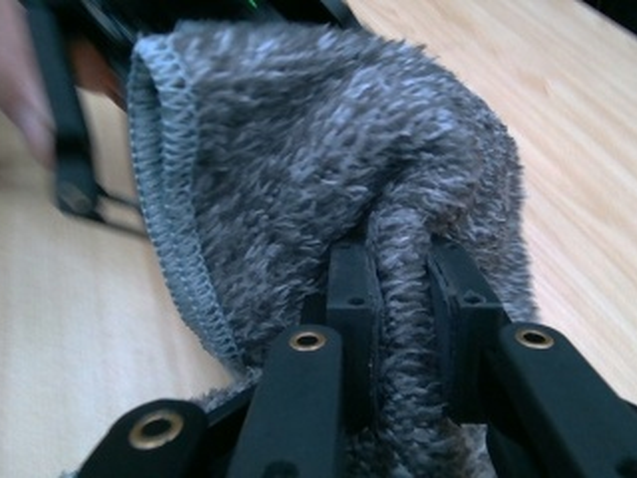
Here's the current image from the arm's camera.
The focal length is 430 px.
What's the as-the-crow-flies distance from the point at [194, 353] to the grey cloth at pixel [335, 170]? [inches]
Close to 5.6 inches.

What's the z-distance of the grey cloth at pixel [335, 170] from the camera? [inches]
3.6 inches from the camera.

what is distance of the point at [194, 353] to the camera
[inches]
Close to 8.0 inches.

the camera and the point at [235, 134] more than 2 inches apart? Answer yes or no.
Yes

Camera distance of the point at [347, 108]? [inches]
Maybe 3.6 inches.

